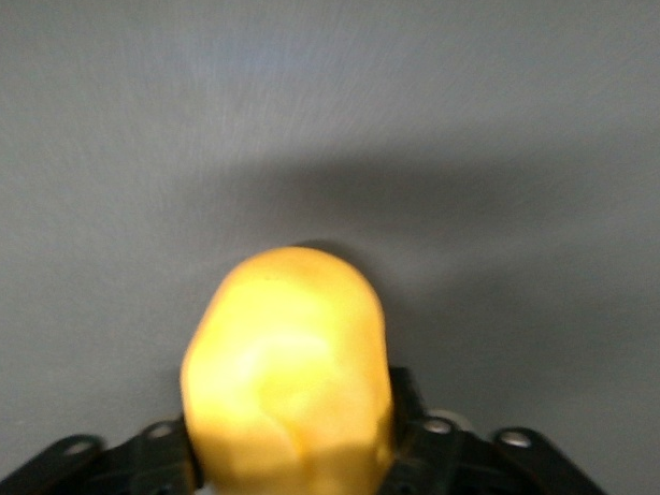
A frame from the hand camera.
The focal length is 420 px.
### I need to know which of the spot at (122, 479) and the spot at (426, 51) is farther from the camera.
the spot at (426, 51)

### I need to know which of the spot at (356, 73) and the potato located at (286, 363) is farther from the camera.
the spot at (356, 73)

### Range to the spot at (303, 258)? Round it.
roughly 12 centimeters

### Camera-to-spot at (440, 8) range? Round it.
roughly 13 centimeters

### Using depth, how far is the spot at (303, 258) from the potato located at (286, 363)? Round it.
roughly 3 centimeters

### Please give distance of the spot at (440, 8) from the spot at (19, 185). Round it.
roughly 15 centimeters

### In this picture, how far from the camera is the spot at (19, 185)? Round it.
roughly 14 centimeters

